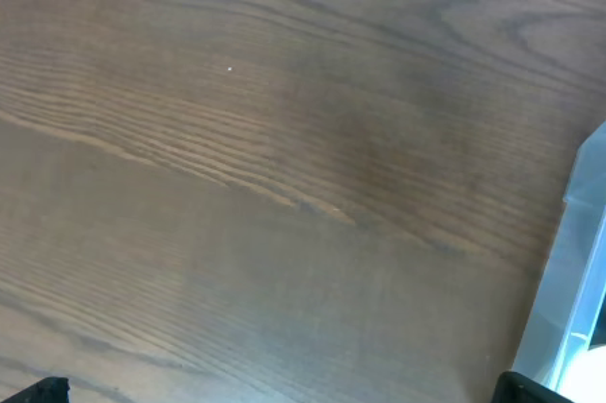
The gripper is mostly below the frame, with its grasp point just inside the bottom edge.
In the photo, the container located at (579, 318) is found to the right of the gripper.
The gripper's remaining advance to be level with the container is 15.0 cm.
